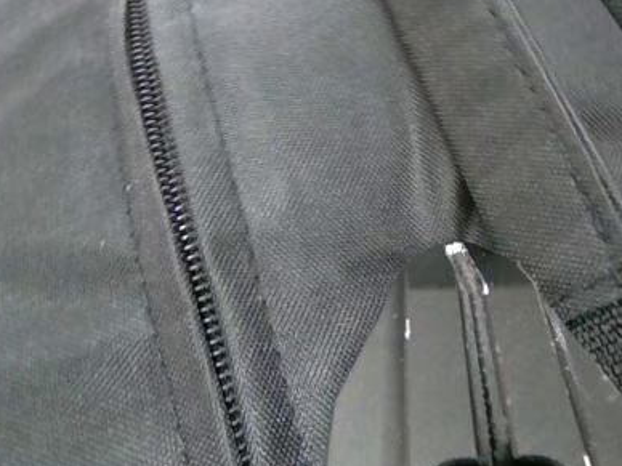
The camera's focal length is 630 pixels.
**Question:** Which is at less depth: pixel [542, 133] or pixel [98, 192]?
**Answer:** pixel [542, 133]

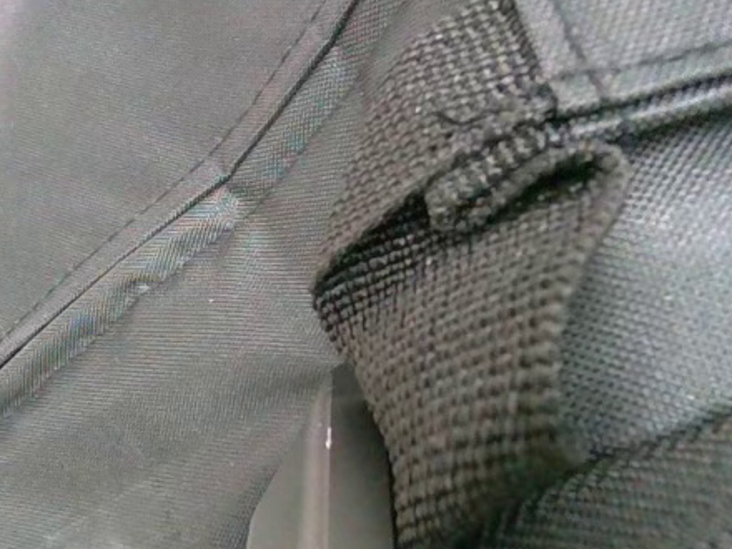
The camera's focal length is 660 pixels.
**Question:** Which is at less depth: the webbing handle at [469, 325] or pixel [97, 162]?
**Answer:** webbing handle at [469, 325]

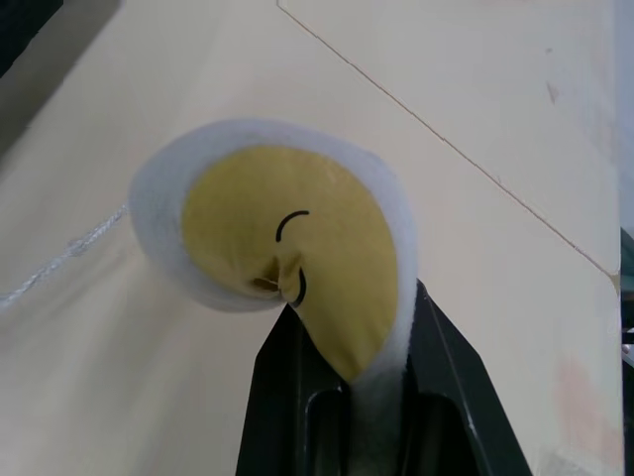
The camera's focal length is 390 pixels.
**Question:** Which is at less depth: pixel [67, 294] or the white-and-yellow plush at [281, 229]?
**Answer:** white-and-yellow plush at [281, 229]

